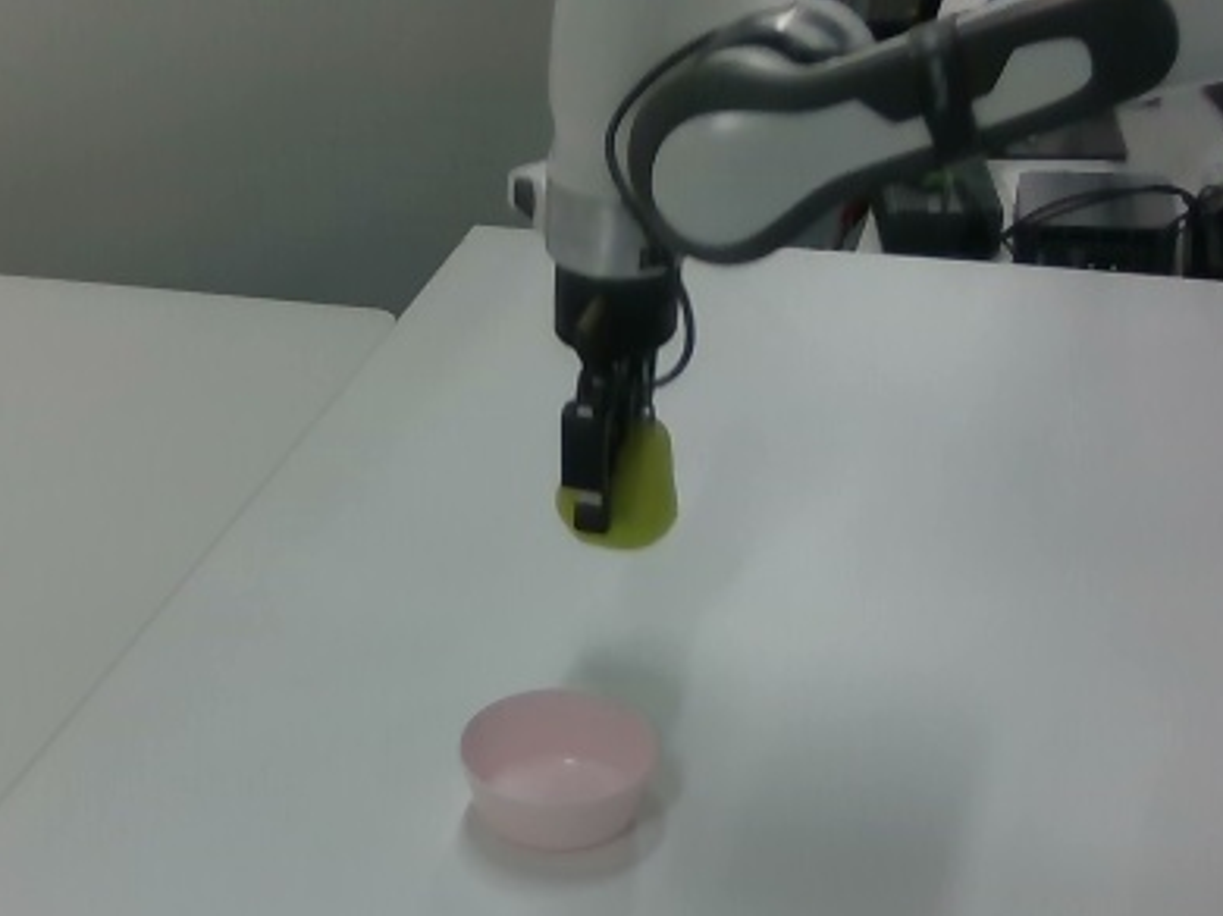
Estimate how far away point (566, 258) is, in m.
1.096
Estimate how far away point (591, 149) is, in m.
1.048
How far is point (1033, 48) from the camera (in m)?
0.863
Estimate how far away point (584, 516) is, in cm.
119.1
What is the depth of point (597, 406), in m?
1.130
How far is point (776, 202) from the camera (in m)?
0.933
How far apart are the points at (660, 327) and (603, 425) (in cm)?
6.6
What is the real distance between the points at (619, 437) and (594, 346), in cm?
6.3
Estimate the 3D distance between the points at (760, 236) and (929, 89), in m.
0.105
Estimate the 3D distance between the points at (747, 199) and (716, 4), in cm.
13.5
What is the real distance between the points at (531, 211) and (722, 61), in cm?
21.0
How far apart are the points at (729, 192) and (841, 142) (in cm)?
5.7
